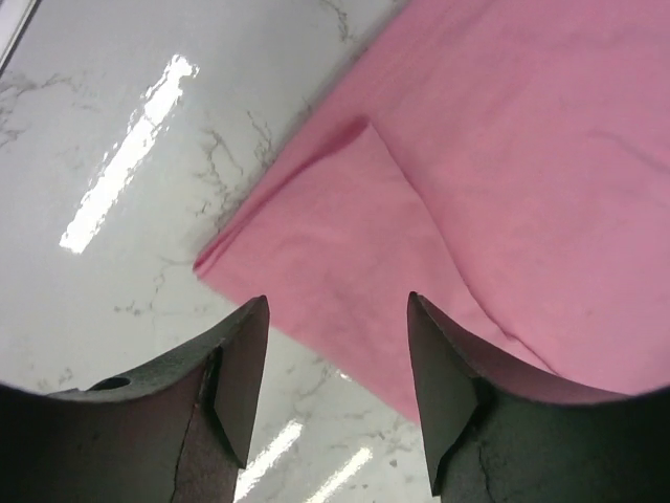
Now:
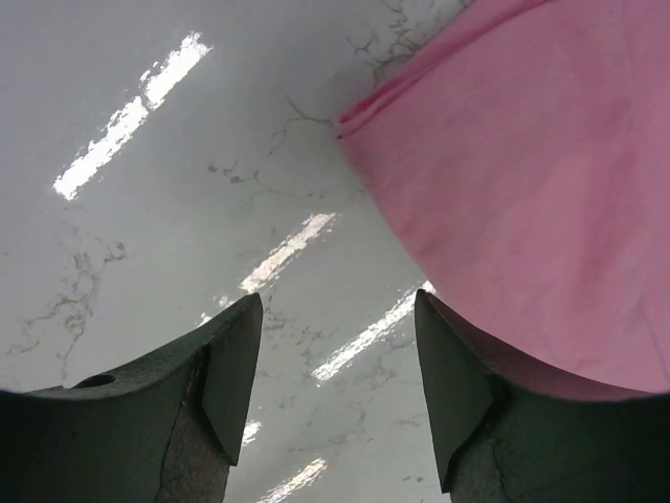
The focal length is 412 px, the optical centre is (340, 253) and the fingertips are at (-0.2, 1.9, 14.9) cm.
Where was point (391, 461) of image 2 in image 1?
[334, 476]
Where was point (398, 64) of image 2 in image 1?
[231, 214]
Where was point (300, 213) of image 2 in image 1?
[193, 323]
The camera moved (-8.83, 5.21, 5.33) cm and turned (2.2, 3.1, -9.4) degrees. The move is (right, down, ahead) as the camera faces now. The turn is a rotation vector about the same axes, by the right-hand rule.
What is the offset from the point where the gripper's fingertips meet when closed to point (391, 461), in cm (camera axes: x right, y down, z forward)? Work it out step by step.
In image 1: (334, 476)
Lens distortion: small
Corrected for the turn = (334, 476) rotated by (-2.2, -3.1, 9.4) degrees = (273, 492)
Shift in x = 273 − 391 = -118 px
Pixels from centre = 273 − 340 = -67 px
Depth = (focal length × move right − pixels from centre × move ahead) ÷ shift = (412 × (-8.83) − (-67) × 5.33) ÷ (-118) = (-3637.96 − (-357.11)) ÷ (-118) = -3280.85 ÷ (-118) = 27.8 cm
Right of the camera ≈ 3.4 cm
Down from the camera ≈ 14.2 cm
From the fingertips = (right, down, depth) − fingertips = (3.4, 14.2, 27.8) − (-0.2, 1.9, 14.9) = (3.6, 12.3, 12.9) cm
Between the fingers? no
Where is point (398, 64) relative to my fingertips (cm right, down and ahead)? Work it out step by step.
In image 1: (231, 214)
Lens distortion: small
Corrected for the turn = (231, 214) rotated by (-2.2, -3.1, 9.4) degrees = (214, 210)
Shift in x = 214 − 398 = -184 px
Pixels from centre = 214 − 340 = -126 px
Depth = (focal length × move right − pixels from centre × move ahead) ÷ shift = (412 × (-8.83) − (-126) × 5.33) ÷ (-184) = (-3637.96 − (-671.58)) ÷ (-184) = -2966.38 ÷ (-184) = 16.1 cm
Right of the camera = (x − centre x) × depth ÷ focal length = (398 − 340) × 16.1 ÷ 412 = 2.3 cm
Down from the camera = (y − centre y) × depth ÷ focal length = (64 − 253) × 16.1 ÷ 412 = -7.4 cm
From the fingertips = (right, down, depth) − fingertips = (2.3, -7.4, 16.1) − (-0.2, 1.9, 14.9) = (2.5, -9.3, 1.2) cm
Between the fingers? no
